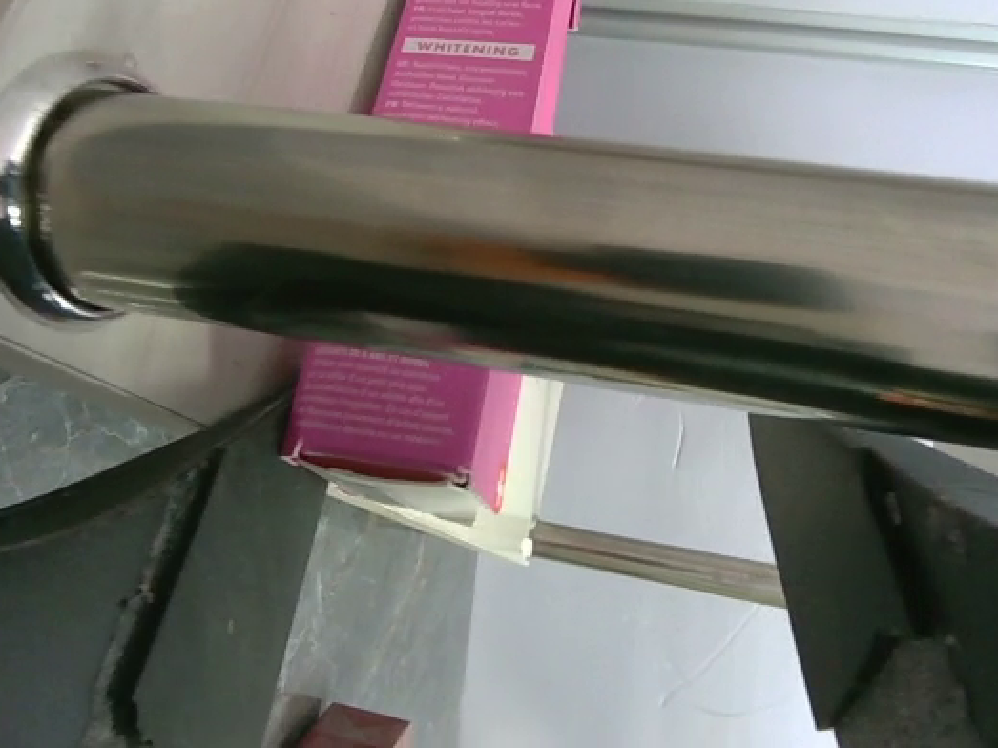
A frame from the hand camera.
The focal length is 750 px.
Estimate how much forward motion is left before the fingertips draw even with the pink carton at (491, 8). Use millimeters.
About 59 mm.
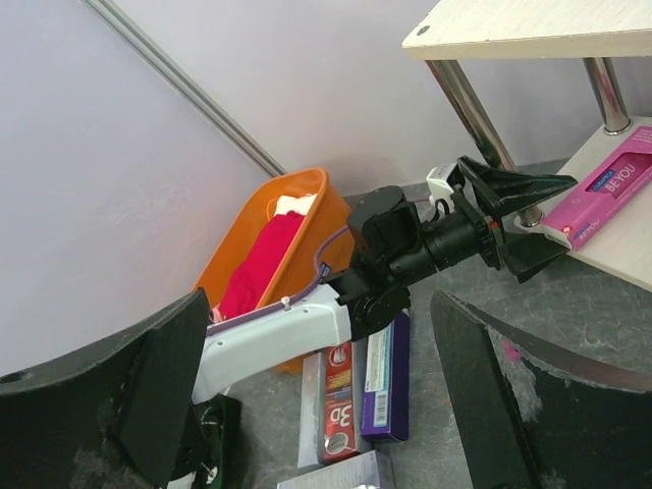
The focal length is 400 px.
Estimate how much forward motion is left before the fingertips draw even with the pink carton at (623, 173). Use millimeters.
About 258 mm.
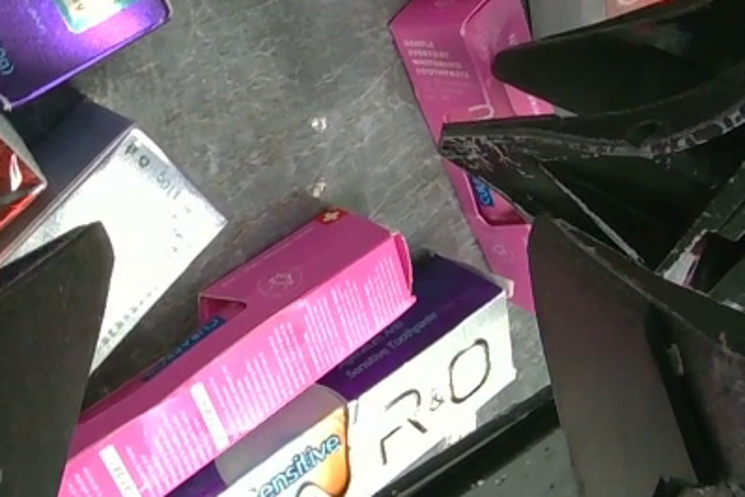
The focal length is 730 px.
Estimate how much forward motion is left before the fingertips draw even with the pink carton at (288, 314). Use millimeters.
About 28 mm.
